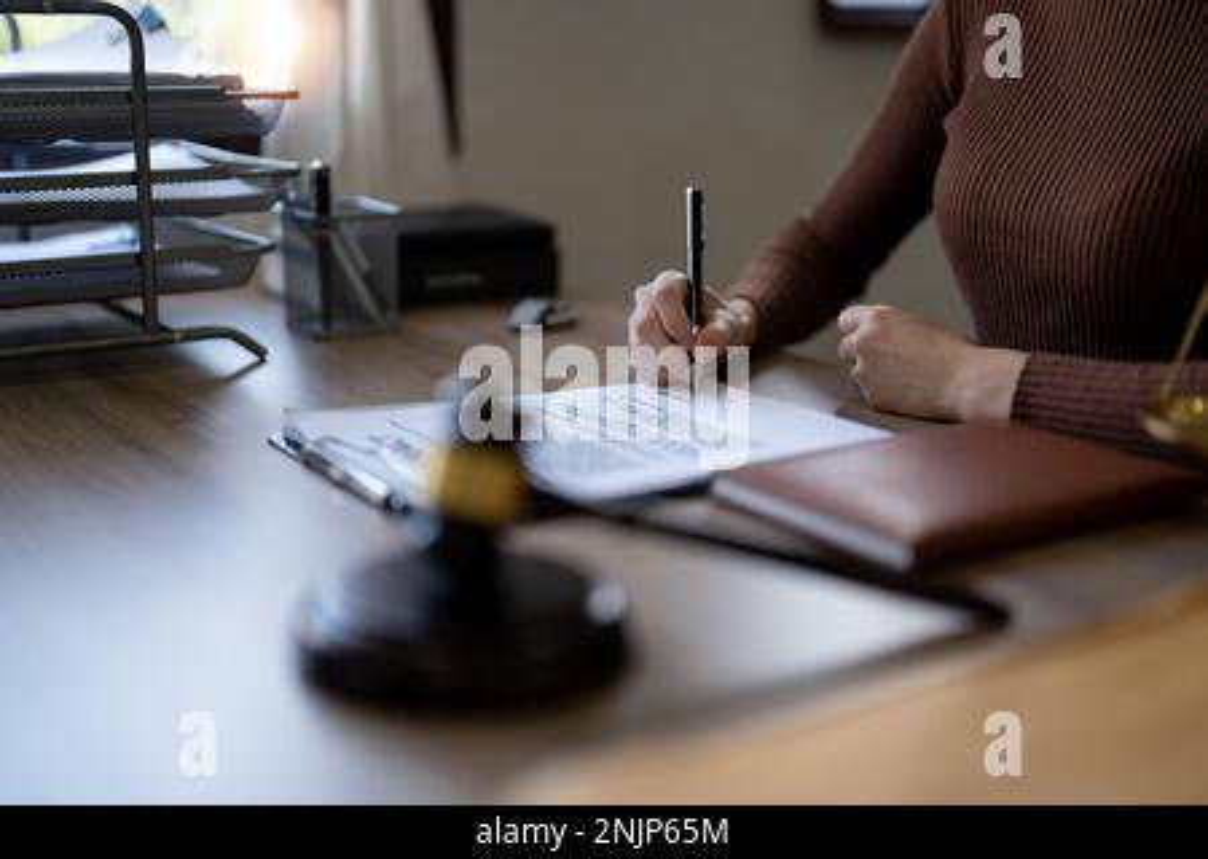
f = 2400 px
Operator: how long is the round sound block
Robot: 4.6 inches
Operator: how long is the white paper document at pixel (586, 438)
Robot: 11.1 inches
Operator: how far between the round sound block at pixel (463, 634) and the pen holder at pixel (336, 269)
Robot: 27.2 inches
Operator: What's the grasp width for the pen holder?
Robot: 3.2 inches
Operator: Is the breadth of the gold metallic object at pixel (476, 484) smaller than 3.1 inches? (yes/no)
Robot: yes
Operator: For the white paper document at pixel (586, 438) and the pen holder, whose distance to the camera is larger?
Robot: the pen holder
